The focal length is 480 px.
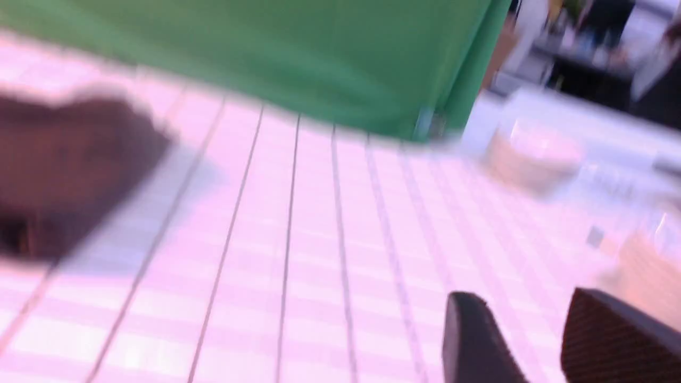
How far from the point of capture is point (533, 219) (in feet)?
1.85

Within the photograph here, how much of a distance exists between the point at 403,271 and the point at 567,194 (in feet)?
1.18

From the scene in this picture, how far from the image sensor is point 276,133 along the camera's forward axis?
0.55m

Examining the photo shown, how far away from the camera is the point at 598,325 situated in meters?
0.10

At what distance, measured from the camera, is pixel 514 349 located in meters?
0.36

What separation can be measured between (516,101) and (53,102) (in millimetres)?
832

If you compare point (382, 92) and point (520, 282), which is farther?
point (382, 92)

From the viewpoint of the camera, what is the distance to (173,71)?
602 millimetres

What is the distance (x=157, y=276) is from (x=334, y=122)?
381 mm

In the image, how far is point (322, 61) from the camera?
61.8 centimetres

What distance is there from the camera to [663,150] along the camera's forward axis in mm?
953

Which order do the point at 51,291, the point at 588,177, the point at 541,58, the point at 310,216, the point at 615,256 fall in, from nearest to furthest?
the point at 51,291 → the point at 310,216 → the point at 615,256 → the point at 588,177 → the point at 541,58

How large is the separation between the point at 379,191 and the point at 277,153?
0.12 metres

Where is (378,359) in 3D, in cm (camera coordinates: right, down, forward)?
(1.8, 10.5, 31.7)

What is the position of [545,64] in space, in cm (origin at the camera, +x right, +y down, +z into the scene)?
(87.7, -61.1, 218.3)

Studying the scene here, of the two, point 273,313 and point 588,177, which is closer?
point 273,313

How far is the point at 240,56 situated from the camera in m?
0.61

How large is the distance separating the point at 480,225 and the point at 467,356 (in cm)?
44.5

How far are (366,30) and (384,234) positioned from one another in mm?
288

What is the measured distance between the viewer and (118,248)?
1.090 ft

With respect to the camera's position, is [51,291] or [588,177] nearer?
[51,291]

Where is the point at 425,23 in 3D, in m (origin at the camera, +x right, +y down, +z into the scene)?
(0.093, -0.219, 0.600)

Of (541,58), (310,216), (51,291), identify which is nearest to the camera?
(51,291)
